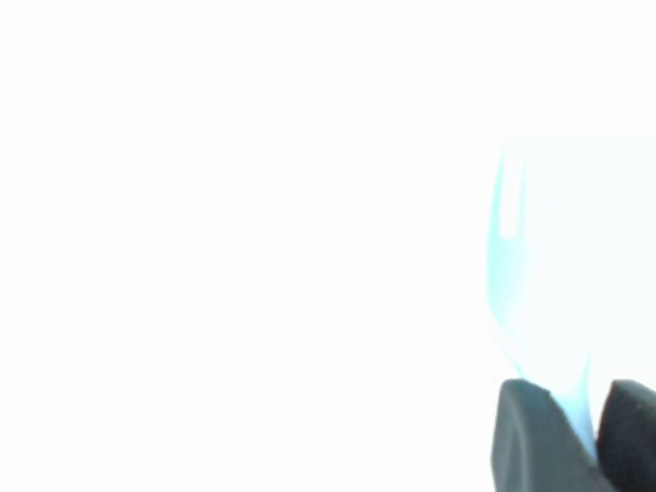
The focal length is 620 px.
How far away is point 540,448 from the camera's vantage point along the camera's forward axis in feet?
0.295

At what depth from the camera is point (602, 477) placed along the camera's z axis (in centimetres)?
8.4

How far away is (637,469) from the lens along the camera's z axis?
4.13 inches

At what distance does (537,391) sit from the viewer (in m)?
0.109

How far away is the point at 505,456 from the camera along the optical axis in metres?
0.107

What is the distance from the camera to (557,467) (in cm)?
8.5

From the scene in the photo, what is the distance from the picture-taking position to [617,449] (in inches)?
4.38
